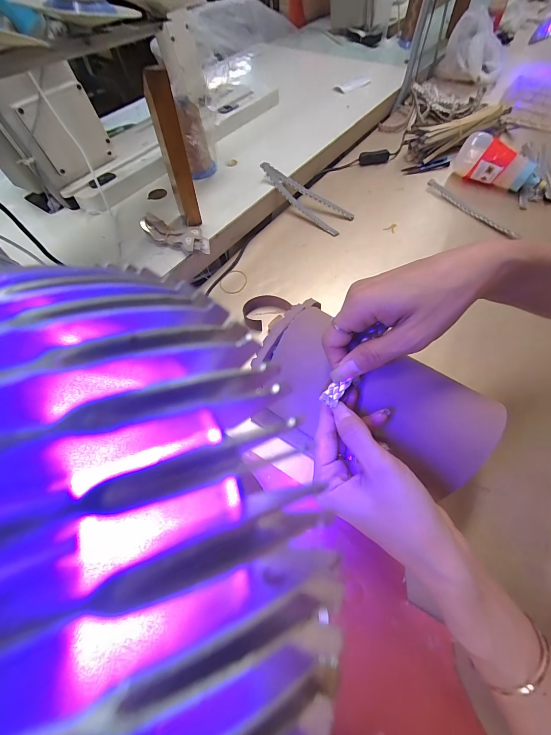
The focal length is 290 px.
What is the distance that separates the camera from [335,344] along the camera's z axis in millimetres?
224

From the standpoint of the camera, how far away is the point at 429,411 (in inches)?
9.09

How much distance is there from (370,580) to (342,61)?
3.904 ft

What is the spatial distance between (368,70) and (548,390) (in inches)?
35.64

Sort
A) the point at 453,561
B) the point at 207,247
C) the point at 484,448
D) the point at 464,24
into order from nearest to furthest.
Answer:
the point at 453,561
the point at 484,448
the point at 207,247
the point at 464,24

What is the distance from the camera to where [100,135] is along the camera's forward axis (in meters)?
0.52

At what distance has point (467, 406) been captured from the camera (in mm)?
228

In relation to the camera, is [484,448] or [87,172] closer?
[484,448]

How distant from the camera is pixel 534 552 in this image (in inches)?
10.88

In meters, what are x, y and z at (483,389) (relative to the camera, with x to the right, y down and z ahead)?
(0.261, 0.027, 0.366)

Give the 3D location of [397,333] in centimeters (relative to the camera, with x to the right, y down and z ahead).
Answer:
(8.3, -2.3, 19.9)

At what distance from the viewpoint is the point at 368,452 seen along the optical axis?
193 millimetres

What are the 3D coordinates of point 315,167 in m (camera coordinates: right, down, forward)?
(0.083, -0.409, 0.597)

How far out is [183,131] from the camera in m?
0.47

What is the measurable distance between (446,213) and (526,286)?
381 mm

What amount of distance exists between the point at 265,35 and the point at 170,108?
3.103ft

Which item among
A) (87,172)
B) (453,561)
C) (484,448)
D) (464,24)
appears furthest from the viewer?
(464,24)

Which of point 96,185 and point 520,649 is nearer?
point 520,649

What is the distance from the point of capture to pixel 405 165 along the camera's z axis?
1.973 ft

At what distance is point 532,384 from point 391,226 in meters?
0.32

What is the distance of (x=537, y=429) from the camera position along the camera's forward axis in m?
0.34

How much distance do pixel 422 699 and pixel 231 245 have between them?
57.5 centimetres

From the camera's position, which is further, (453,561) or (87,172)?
(87,172)
